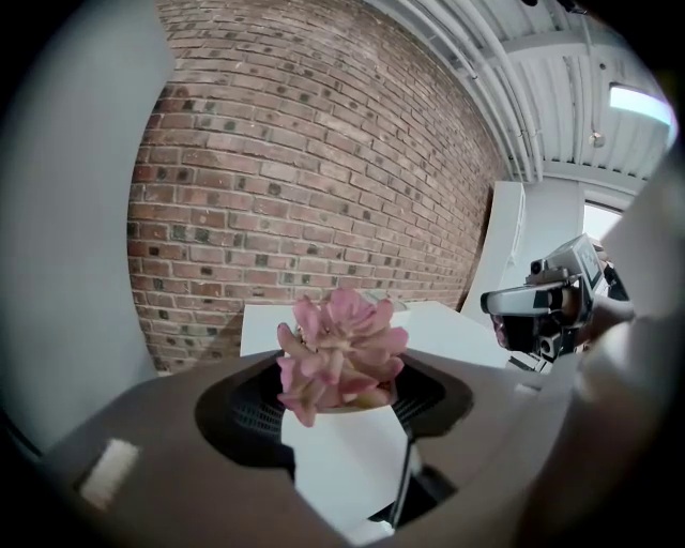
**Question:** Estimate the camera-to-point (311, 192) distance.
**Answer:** 51.6 centimeters

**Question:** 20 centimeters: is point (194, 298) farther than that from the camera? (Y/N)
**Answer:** Y

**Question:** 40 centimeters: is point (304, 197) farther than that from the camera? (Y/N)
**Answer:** Y

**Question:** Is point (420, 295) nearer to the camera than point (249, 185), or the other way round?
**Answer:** point (249, 185)

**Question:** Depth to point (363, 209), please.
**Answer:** 62.2 centimeters

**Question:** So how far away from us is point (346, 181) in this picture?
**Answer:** 55.5 centimeters

